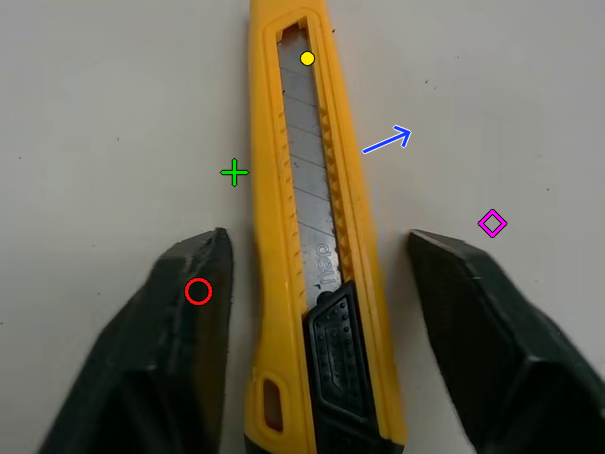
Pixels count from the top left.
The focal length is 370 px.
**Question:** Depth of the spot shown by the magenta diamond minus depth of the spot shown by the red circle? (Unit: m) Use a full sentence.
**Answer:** Along the optical axis, the spot shown by the magenta diamond is offset behind the spot shown by the red circle by 0.028 meters.

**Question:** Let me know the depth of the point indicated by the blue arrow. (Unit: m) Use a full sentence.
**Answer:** The picture puts the point indicated by the blue arrow at a depth of 0.102 meters.

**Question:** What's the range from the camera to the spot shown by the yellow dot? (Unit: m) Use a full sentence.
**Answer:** Measured from the camera, the spot shown by the yellow dot is 0.111 meters away.

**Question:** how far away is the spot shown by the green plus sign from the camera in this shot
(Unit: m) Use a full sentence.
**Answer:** Along the camera's viewing axis, the spot shown by the green plus sign is 0.099 meters out.

